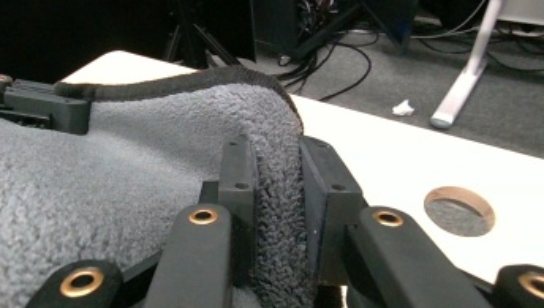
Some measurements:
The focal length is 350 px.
**Question:** Estimate how far from the lens the spot at pixel (298,13) is. Roughly is fine.
**Answer:** 1485 millimetres

**Question:** The spot at pixel (244,163) closer than 200 millimetres to the lens?
**Answer:** Yes

**Question:** Camera-to-spot at pixel (524,234) range? Roughly is fine.
**Answer:** 259 millimetres

